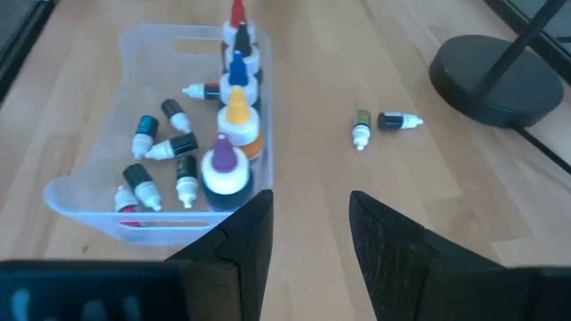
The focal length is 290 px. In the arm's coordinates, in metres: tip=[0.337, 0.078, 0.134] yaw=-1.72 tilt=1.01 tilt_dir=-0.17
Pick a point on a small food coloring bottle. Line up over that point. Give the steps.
Small food coloring bottle: pixel (361, 123)
Spot straight below the gripper: (290, 298)
Error right in the picture ~ 0.076 m
Error up in the picture ~ 0.167 m
Picture right, in the arm's axes = (cos(yaw), sin(yaw)) = (cos(-1.72), sin(-1.72)) = (-0.149, -0.989)
Picture up, in the arm's axes = (-sin(yaw), cos(yaw)) = (0.989, -0.149)
Move = error right * picture right + error up * picture up = 0.076 * (-0.149, -0.989) + 0.167 * (0.989, -0.149) = (0.154, -0.100) m
New position = tip + move = (0.337, 0.078) + (0.154, -0.100) = (0.491, -0.022) m
Distance to move = sqrt(0.154**2 + (-0.100)**2) = 0.184 m
Already lined up (within 0.02 m)? 0.184 >= 0.02, so no
